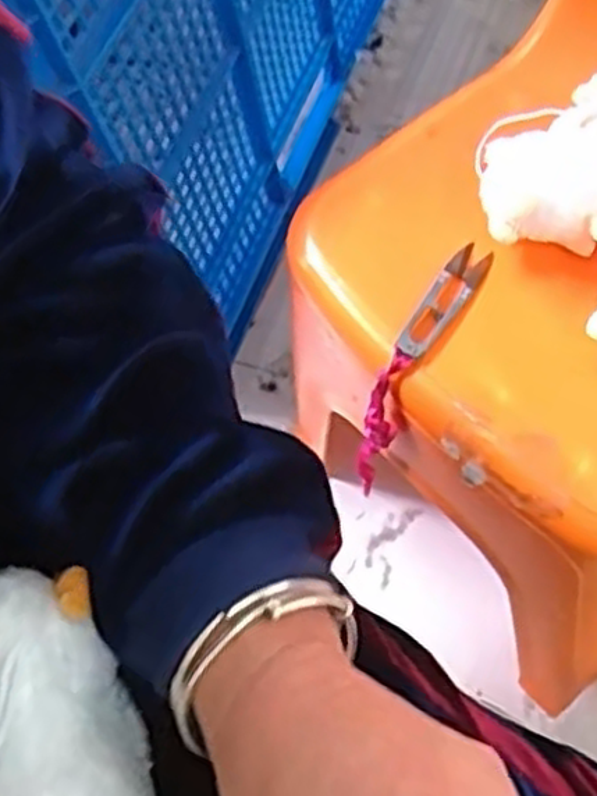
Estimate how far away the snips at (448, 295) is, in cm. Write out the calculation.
Edges: (475, 247), (404, 359)
Real size ≈ 8.0 cm
Apparent size = √((475 - 404)² + (359 - 247)²) = 133 px
Focal length ≈ 930 px
Depth = focal length · real size / apparent size = 930 · 8.0 / 133 = 55.9 cm
